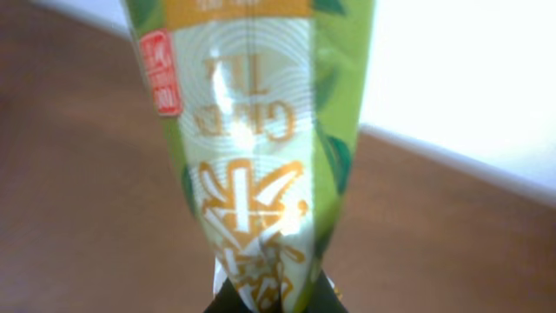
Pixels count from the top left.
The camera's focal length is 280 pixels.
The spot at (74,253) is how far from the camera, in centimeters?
30.4 cm

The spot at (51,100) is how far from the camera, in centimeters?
35.7 cm

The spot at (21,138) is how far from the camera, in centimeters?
33.2 cm

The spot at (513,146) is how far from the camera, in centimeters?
41.0 cm

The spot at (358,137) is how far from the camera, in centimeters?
45.1 cm

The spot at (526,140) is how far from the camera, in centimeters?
39.0 cm

